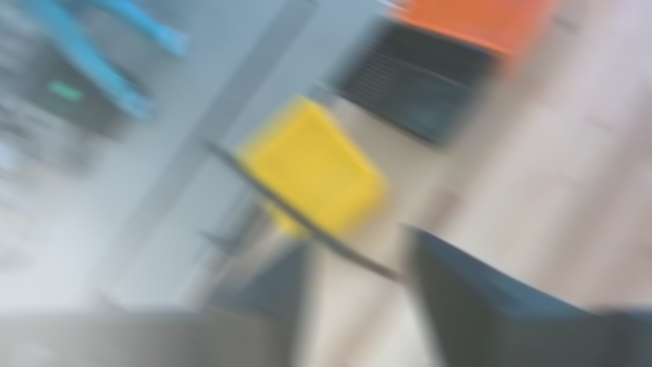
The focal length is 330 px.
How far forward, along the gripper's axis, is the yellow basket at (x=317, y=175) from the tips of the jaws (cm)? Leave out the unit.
32.1
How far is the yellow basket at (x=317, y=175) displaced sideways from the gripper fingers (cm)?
left 2.7
